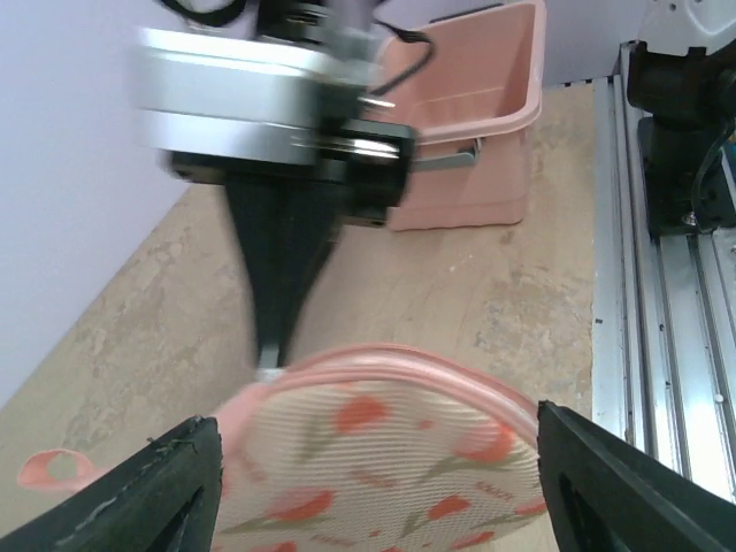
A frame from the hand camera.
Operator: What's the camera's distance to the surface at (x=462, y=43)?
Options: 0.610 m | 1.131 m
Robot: 0.610 m
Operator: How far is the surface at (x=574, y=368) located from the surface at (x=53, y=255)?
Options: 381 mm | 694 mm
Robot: 694 mm
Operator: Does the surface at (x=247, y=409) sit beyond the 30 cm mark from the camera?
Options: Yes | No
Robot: No
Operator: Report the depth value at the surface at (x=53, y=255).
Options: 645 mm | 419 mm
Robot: 645 mm
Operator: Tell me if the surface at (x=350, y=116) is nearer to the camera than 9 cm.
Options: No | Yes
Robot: No
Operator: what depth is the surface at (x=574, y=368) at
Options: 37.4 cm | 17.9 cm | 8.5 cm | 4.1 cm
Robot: 37.4 cm
